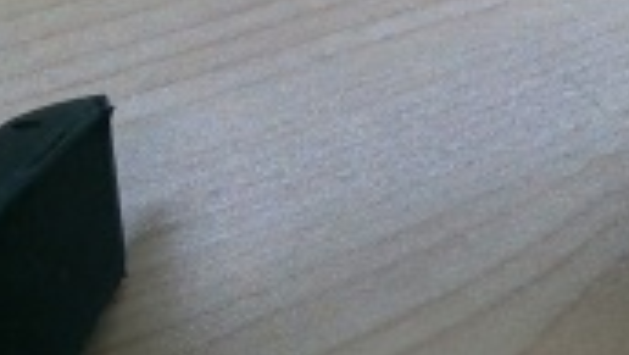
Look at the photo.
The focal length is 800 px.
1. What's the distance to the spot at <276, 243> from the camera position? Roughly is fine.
107 mm
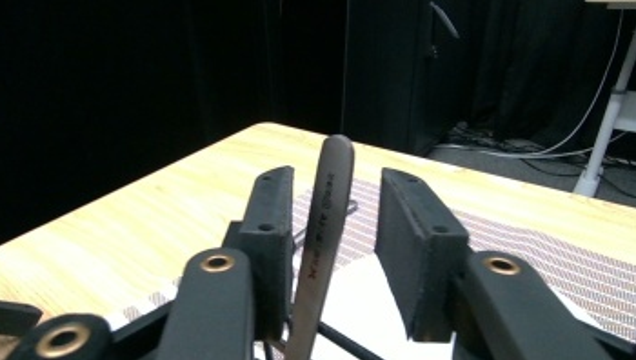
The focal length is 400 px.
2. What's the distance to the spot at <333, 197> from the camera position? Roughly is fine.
79 mm
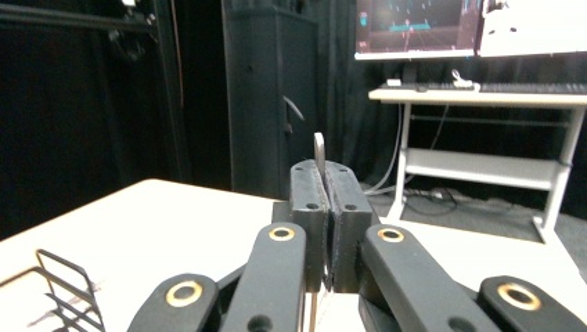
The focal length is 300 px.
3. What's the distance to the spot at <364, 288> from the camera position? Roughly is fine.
75 mm
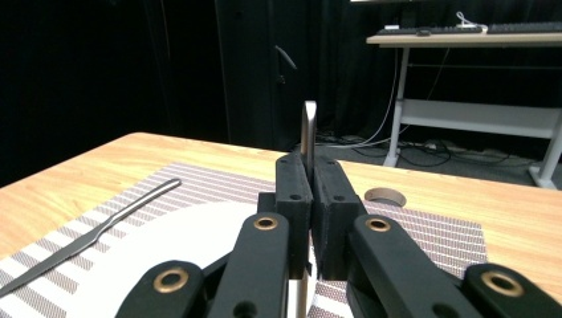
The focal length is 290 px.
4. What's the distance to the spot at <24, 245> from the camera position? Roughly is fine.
324 mm
